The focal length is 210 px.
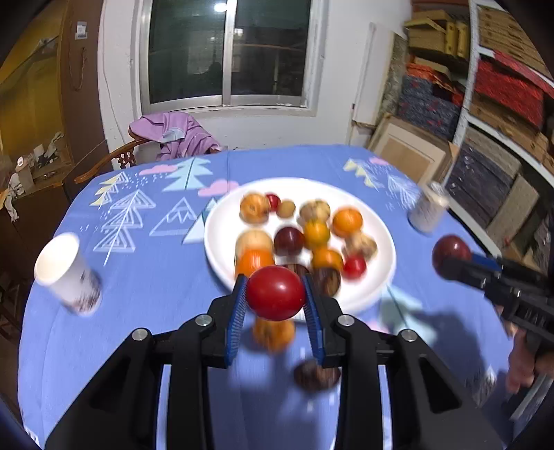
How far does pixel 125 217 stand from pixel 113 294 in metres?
0.16

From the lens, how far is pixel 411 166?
1.08m

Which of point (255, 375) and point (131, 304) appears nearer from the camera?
point (255, 375)

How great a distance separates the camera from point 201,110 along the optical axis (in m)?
1.11

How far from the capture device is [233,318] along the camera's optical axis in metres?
0.08

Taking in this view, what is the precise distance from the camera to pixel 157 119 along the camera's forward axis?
2.700ft

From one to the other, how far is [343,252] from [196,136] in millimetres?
859

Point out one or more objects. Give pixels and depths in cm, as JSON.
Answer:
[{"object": "orange-brown fruit", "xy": [273, 334], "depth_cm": 17.3}, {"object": "white plate", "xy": [216, 239], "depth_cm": 26.0}, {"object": "dark brown fruit", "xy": [316, 376], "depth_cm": 15.0}, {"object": "dark red plum", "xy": [450, 250], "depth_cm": 12.3}, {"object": "red tomato", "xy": [274, 291], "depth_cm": 10.0}]

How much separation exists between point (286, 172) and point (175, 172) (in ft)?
0.81

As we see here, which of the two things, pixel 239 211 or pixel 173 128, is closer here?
pixel 239 211

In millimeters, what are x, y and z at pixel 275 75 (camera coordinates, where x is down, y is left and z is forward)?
(-1007, -10, 1147)

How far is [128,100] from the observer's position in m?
0.86

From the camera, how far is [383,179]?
488 millimetres

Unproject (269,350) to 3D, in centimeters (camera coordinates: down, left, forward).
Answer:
(12.1, 0.4, 18.6)

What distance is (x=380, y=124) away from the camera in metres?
1.29

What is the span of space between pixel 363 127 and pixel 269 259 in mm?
1559

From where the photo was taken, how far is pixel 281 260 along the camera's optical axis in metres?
0.27

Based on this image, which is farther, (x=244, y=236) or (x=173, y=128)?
(x=173, y=128)
